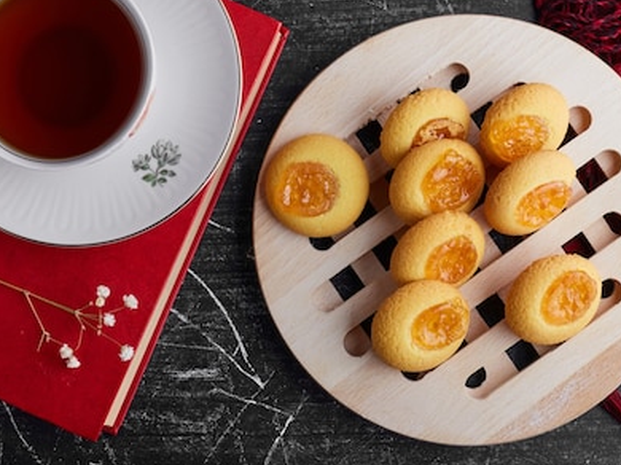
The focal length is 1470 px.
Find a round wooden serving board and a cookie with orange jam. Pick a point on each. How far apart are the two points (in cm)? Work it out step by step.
Round wooden serving board: pixel (588, 225), depth ≈ 71.1 cm
Cookie with orange jam: pixel (316, 185), depth ≈ 69.5 cm
Difference in the image plane ≈ 13.4 cm
Depth difference = 71.1 - 69.5 = 1.6 cm
Straight-line distance = sqrt(difference in the image plane^2 + depth difference^2) = sqrt(13.4^2 + 1.6^2) = 13.5 cm
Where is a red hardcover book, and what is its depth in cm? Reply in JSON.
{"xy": [37, 284], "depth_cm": 70.0}
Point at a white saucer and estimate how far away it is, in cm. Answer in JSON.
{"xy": [167, 121], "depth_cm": 65.6}
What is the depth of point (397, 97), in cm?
71.5
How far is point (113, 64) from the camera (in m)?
0.655
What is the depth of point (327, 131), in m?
0.712
